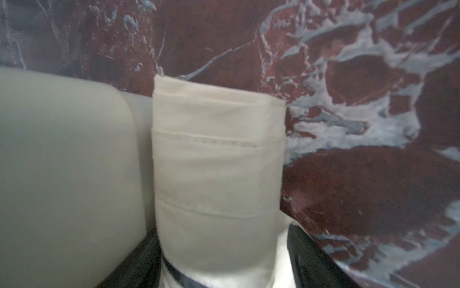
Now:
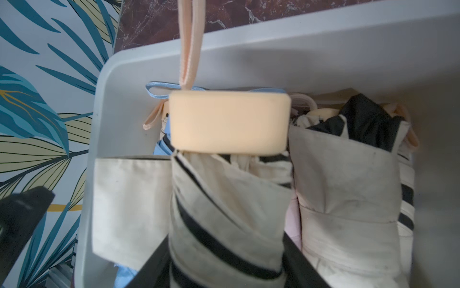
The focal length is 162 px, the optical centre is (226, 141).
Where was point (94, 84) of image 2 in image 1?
out of view
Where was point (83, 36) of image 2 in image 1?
out of view
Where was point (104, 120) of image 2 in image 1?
out of view
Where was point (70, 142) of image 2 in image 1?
out of view
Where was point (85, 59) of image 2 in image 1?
out of view
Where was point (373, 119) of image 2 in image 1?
out of view
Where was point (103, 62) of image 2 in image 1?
out of view
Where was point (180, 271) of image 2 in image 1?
moved
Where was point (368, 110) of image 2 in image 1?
out of view
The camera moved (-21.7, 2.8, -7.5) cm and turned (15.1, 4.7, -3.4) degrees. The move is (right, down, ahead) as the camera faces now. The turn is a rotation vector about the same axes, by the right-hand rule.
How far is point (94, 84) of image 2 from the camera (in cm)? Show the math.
Match in image 1: out of view, so can't triangulate
Depth by eye ≈ 41.8 cm
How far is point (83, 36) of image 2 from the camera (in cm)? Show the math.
Match in image 1: out of view, so can't triangulate
Depth by eye ≈ 38.1 cm
